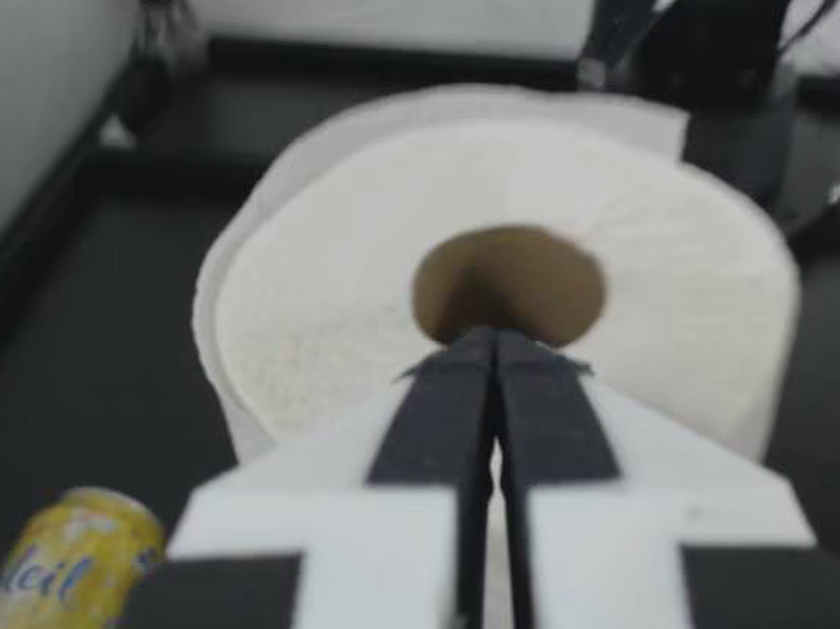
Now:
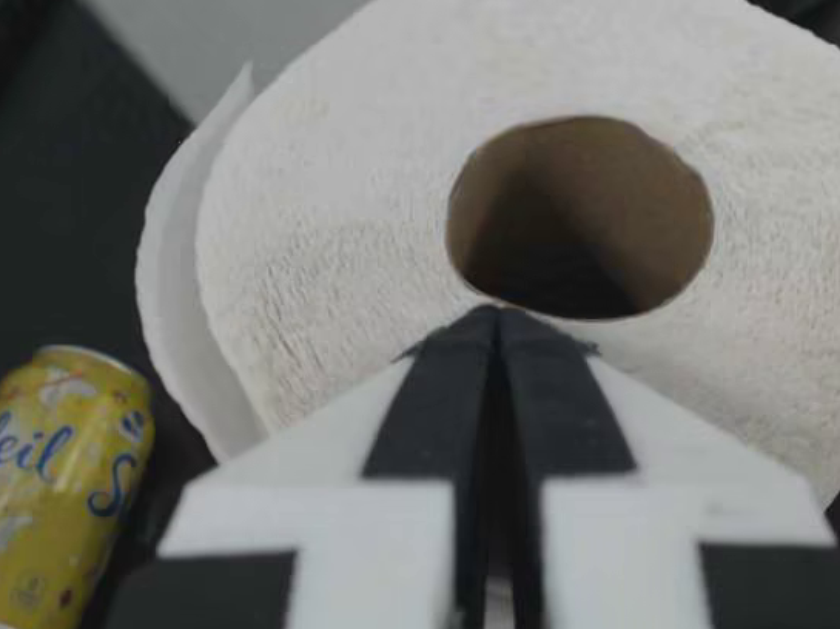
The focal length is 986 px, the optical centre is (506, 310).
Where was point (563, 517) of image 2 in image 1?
moved
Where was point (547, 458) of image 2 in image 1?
on the gripper
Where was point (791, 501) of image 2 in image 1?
on the gripper
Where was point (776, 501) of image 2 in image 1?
on the gripper
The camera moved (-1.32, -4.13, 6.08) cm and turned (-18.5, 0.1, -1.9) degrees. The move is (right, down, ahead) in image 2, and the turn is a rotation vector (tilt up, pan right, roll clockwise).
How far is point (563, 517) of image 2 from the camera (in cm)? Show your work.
Match in image 1: it moved, so can't triangulate
Depth ≈ 6.6 cm
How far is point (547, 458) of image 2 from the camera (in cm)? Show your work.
Match in image 1: it moves with the camera, so can't triangulate
Depth ≈ 7.3 cm
